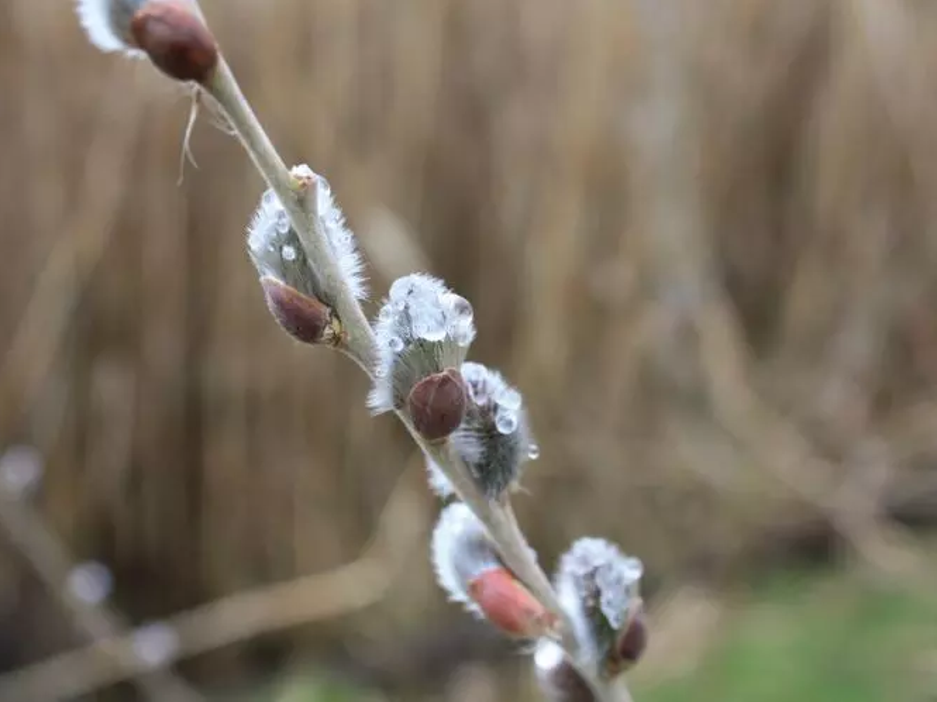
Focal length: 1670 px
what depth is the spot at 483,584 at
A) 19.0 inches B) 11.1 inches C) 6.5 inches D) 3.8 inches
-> C
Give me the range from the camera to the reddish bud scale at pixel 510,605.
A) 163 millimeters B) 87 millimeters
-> A
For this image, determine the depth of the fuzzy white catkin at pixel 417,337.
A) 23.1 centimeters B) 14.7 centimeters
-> B
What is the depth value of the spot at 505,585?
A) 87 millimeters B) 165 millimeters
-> B
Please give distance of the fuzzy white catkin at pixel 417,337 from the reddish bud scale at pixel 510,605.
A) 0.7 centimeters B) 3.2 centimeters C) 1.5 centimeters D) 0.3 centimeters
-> B
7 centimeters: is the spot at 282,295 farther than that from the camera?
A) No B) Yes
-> B
